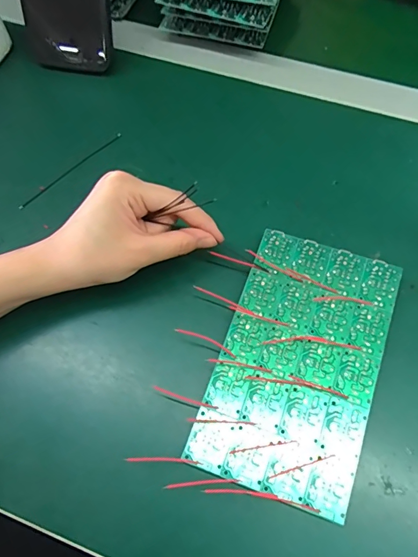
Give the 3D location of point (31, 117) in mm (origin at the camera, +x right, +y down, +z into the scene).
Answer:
(-163, -147, 390)

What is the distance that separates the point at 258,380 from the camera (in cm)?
27.1

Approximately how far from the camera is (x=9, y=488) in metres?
0.27

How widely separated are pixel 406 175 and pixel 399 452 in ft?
0.72

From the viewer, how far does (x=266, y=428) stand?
259 millimetres

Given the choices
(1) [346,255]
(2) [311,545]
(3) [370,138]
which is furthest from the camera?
(3) [370,138]

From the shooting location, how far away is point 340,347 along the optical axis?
0.28 meters

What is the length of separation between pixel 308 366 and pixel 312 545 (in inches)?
4.25

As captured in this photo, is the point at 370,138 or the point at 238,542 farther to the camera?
the point at 370,138

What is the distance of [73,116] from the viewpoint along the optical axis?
388mm

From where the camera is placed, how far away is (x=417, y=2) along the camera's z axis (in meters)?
0.48

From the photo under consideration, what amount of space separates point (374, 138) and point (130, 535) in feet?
1.19

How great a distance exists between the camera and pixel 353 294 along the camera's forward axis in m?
0.29

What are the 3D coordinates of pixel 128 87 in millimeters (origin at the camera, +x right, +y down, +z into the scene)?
(-74, -177, 394)

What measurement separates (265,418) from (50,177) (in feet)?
0.88

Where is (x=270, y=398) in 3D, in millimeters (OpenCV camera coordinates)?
(40, 79, 266)

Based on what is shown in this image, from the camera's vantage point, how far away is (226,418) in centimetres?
26.2

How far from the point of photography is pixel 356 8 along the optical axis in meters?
0.49

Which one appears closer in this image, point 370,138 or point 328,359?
point 328,359

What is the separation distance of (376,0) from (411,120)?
205mm

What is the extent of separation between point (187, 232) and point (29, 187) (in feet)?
0.54

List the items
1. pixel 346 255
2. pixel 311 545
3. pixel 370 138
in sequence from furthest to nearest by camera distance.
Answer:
pixel 370 138, pixel 346 255, pixel 311 545
